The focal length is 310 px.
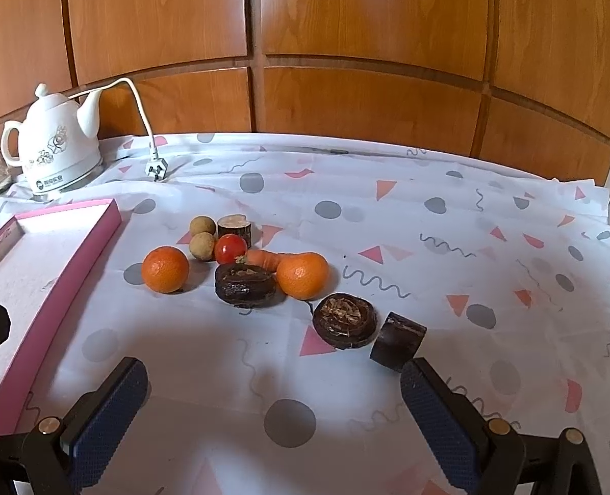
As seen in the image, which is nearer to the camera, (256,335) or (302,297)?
(256,335)

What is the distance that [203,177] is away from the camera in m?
0.39

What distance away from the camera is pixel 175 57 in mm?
424

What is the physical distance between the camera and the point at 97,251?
0.27 m

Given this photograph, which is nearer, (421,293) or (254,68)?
(421,293)

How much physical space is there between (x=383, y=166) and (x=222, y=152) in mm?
253

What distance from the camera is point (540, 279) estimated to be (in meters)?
0.28

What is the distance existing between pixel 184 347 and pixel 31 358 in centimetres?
11.9

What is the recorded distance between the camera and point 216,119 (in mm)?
492

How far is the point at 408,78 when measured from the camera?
0.43 metres

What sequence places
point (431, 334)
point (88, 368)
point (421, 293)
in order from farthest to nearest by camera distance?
point (421, 293)
point (431, 334)
point (88, 368)

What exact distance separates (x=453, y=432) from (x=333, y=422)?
112 mm

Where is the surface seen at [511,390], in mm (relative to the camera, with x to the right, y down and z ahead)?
(157, 101, 177)

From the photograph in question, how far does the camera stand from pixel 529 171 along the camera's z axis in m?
0.47

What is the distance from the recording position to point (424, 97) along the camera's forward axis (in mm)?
441

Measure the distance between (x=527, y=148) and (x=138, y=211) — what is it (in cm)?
63.5

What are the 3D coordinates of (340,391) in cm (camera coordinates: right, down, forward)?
(2.4, 9.0, 18.1)

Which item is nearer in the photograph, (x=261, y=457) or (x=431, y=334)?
(x=261, y=457)

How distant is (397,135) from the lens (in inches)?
19.09

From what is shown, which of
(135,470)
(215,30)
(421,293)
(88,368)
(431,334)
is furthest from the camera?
(215,30)

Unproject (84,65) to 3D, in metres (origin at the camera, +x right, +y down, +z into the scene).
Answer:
(-0.409, -0.365, 0.419)

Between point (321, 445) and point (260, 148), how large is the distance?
43.9 centimetres

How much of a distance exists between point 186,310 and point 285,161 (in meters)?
0.29
